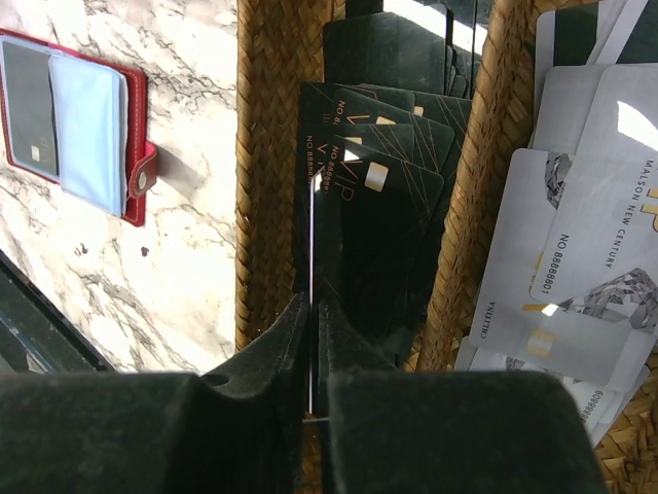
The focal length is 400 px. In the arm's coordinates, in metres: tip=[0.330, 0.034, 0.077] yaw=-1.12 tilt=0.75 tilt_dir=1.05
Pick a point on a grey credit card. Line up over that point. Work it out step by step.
Grey credit card: at (24, 62)
Spot straight below the gripper: (364, 268)
Gap right in the image ≈ -0.267 m
Gap up in the image ≈ 0.117 m
Image right, in the arm's axes = (cos(yaw), sin(yaw)) = (cos(-1.12), sin(-1.12)) = (0.436, -0.900)
Image up, in the arm's axes = (-sin(yaw), cos(yaw)) = (0.900, 0.436)
Move = gap right · image right + gap up · image up = -0.267 · (0.436, -0.900) + 0.117 · (0.900, 0.436) = (-0.011, 0.291) m
New position = tip + move = (0.330, 0.034) + (-0.011, 0.291) = (0.319, 0.325) m
Length of the move = √((-0.011)² + 0.291²) = 0.291 m
Lined up before the move (within 0.02 m)? 0.291 ≥ 0.02, so no
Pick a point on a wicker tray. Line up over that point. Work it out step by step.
Wicker tray: at (280, 31)
Spot straight below the gripper: (364, 268)
Gap right in the image ≈ -0.027 m
Gap up in the image ≈ 0.100 m
Image right, in the arm's axes = (cos(yaw), sin(yaw)) = (cos(-1.12), sin(-1.12)) = (0.436, -0.900)
Image up, in the arm's axes = (-sin(yaw), cos(yaw)) = (0.900, 0.436)
Move = gap right · image right + gap up · image up = -0.027 · (0.436, -0.900) + 0.100 · (0.900, 0.436) = (0.078, 0.068) m
New position = tip + move = (0.330, 0.034) + (0.078, 0.068) = (0.408, 0.102) m
Length of the move = √(0.078² + 0.068²) = 0.103 m
Lined up before the move (within 0.02 m)? 0.103 ≥ 0.02, so no
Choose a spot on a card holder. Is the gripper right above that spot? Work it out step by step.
Card holder: at (115, 189)
Spot straight below the gripper: (364, 268)
Gap right in the image ≈ -0.184 m
Gap up in the image ≈ 0.029 m
Image right, in the arm's axes = (cos(yaw), sin(yaw)) = (cos(-1.12), sin(-1.12)) = (0.436, -0.900)
Image up, in the arm's axes = (-sin(yaw), cos(yaw)) = (0.900, 0.436)
Move = gap right · image right + gap up · image up = -0.184 · (0.436, -0.900) + 0.029 · (0.900, 0.436) = (-0.054, 0.178) m
New position = tip + move = (0.330, 0.034) + (-0.054, 0.178) = (0.276, 0.212) m
Length of the move = √((-0.054)² + 0.178²) = 0.186 m
Lined up (within 0.02 m)? 0.186 ≥ 0.02, so no
